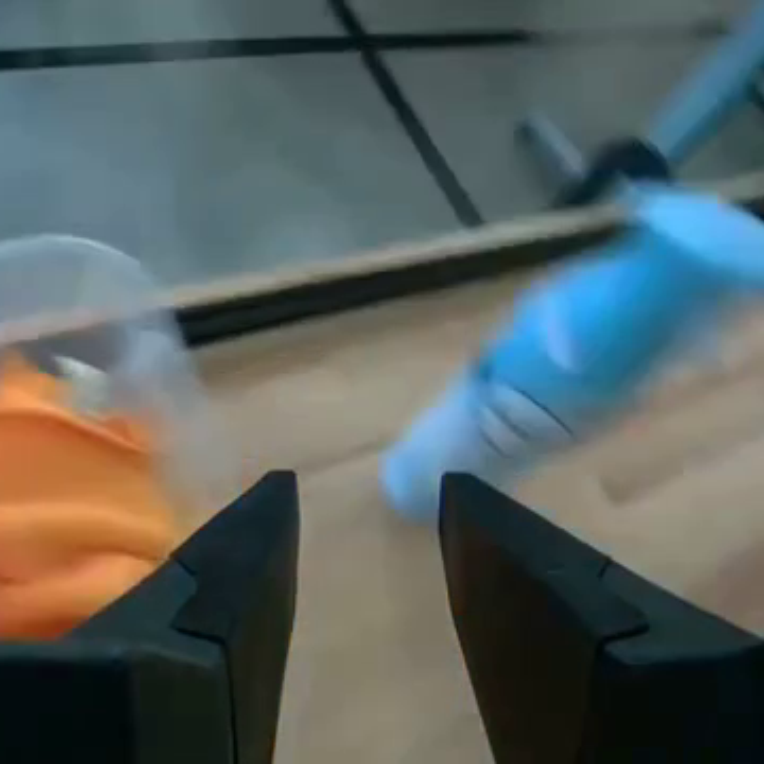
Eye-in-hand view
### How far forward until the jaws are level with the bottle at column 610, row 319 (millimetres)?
140 millimetres ahead.

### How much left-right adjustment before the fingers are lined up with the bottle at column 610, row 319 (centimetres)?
About 9.4 centimetres to the right.

